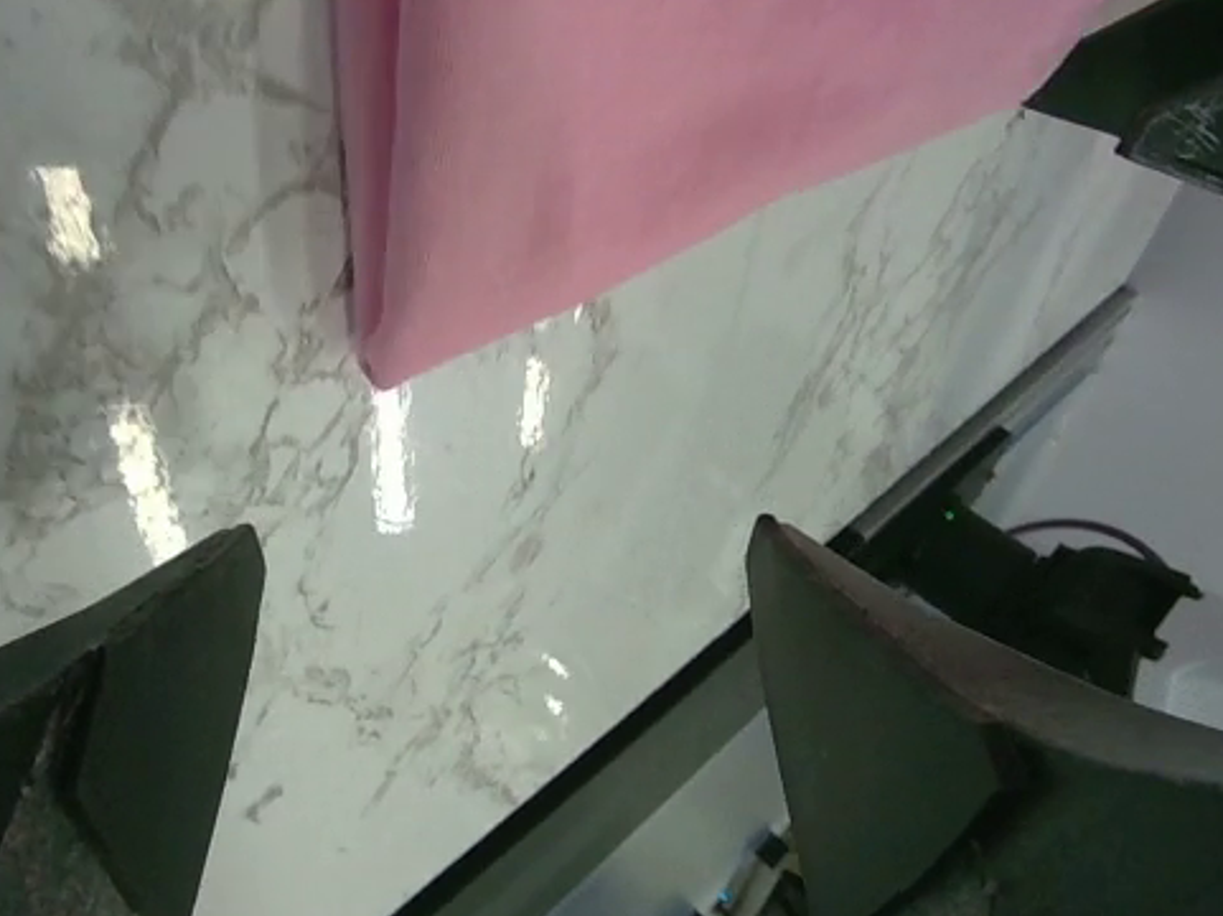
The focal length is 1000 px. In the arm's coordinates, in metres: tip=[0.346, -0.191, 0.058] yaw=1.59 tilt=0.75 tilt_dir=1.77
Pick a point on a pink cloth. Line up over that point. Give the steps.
Pink cloth: pixel (631, 21)
Where the gripper would land: (299, 375)
Offset right in the picture ≈ 0.066 m
Offset up in the picture ≈ 0.049 m
Picture right, in the arm's axes = (cos(yaw), sin(yaw)) = (cos(1.59), sin(1.59)) = (-0.019, 1.000)
Picture up, in the arm's axes = (-sin(yaw), cos(yaw)) = (-1.000, -0.019)
Move = offset right × picture right + offset up × picture up = 0.066 × (-0.019, 1.000) + 0.049 × (-1.000, -0.019) = (-0.050, 0.065) m
New position = tip + move = (0.346, -0.191) + (-0.050, 0.065) = (0.296, -0.126) m
Distance to move = √((-0.050)² + 0.065²) = 0.082 m
Lined up already (within 0.02 m)? 0.082 ≥ 0.02, so no
